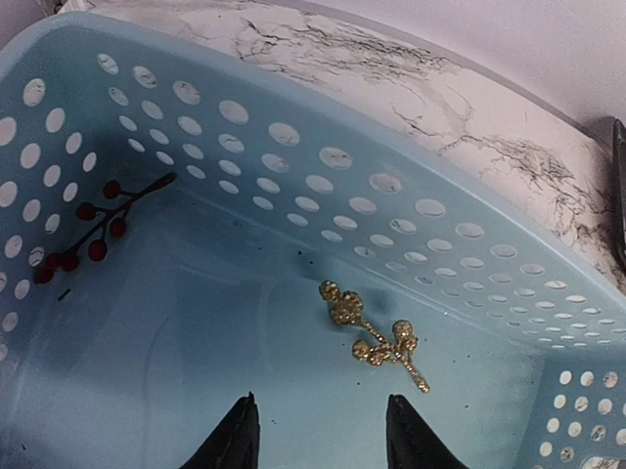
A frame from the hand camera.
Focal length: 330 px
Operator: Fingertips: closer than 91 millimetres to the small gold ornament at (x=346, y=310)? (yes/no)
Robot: yes
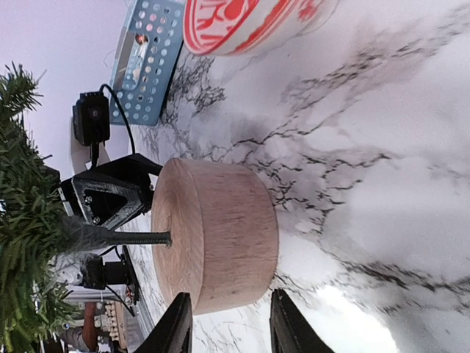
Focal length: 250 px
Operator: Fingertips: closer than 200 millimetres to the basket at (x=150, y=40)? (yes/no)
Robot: no
